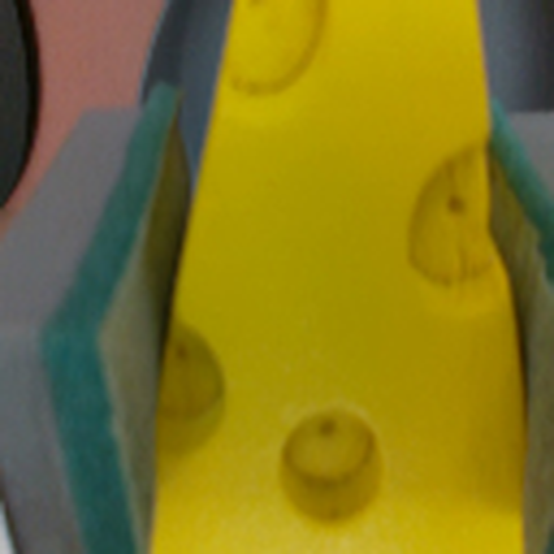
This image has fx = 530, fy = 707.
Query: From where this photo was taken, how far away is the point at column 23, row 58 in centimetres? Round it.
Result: 17cm
